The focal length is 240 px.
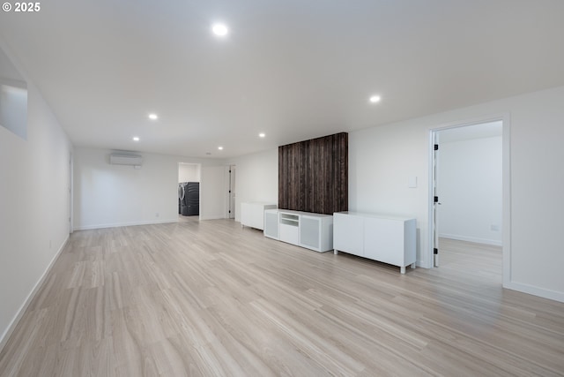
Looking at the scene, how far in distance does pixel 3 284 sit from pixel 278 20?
279cm

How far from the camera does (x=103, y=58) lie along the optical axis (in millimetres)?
2051

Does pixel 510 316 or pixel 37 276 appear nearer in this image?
pixel 510 316

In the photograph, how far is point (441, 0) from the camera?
1413 millimetres

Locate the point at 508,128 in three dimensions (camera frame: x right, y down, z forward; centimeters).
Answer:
(273, -72, 294)

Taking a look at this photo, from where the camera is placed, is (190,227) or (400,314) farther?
(190,227)

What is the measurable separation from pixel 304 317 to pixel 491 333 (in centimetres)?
153

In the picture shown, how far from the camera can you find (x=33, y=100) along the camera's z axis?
2604mm

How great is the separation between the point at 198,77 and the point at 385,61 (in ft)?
5.69

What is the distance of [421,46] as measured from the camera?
6.11 ft

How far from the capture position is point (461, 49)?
74.9 inches

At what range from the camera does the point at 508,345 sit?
1.85 m

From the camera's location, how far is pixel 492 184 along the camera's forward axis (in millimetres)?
5211

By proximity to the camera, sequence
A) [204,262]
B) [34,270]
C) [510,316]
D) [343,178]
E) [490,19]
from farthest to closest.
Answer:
1. [343,178]
2. [204,262]
3. [34,270]
4. [510,316]
5. [490,19]

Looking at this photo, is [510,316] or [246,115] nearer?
[510,316]

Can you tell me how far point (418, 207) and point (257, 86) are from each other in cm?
296

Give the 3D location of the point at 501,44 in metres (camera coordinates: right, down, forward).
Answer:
(1.65, -1.08, 1.83)

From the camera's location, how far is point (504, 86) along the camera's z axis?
8.50 ft

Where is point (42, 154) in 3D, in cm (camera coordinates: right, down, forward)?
(-296, -42, 302)

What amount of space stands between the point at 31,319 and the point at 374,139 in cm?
484

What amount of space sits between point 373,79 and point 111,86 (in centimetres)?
274

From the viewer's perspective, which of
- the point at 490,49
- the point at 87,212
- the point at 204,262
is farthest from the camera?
the point at 87,212

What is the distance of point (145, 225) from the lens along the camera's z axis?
7332 millimetres
